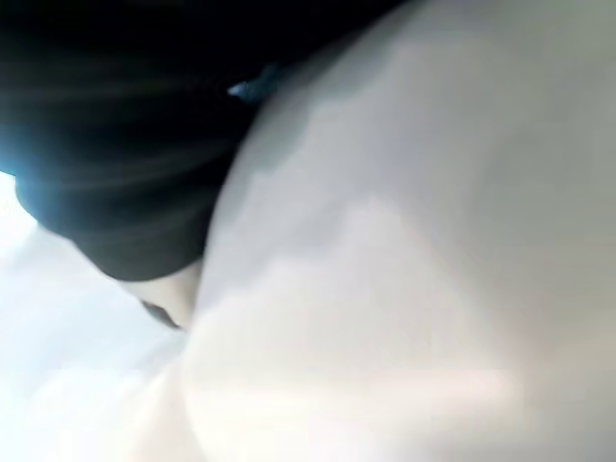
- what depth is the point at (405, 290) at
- around 2.7 in
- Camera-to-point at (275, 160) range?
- around 3.2 in
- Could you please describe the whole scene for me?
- This is a very blurry close-up, with a large, smooth, pale surface filling much of the view. A dark, creased shape that looks like clothing is at the upper left, with a small patch of pale skin tone beneath it. The background at the lower left is bright and whitish.
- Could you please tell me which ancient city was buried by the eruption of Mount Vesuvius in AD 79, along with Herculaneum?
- It was Pompeii.
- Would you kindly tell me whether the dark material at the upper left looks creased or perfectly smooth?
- It looks creased, with soft folds running across it.
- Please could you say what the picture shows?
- It shows a blurred close-up of a large pale surface beside some dark, fabric-like material, against a bright background.
